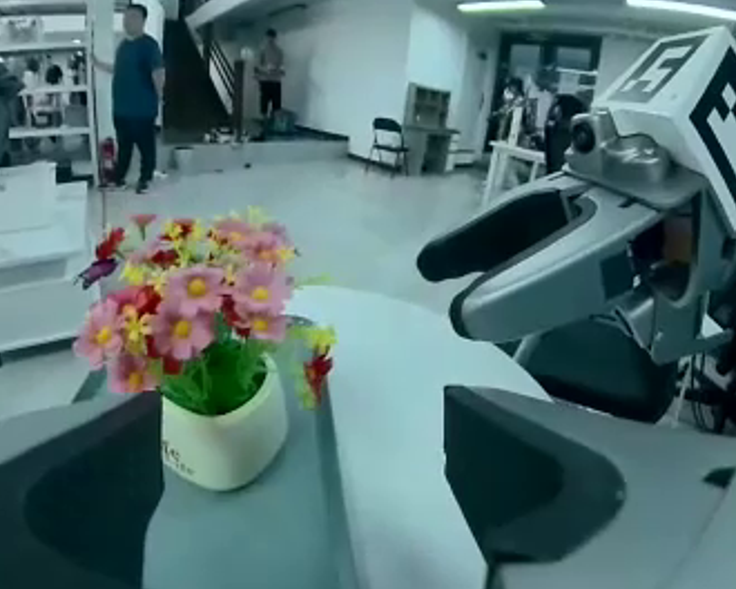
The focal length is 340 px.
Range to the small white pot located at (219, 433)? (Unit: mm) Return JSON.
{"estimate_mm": 209}
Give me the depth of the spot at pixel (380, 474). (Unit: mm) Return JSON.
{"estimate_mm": 285}
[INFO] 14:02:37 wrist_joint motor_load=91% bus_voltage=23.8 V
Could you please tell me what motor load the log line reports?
91%
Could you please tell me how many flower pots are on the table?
There is one flower pot on the table.
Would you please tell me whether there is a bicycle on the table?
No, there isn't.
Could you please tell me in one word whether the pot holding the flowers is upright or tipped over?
Upright
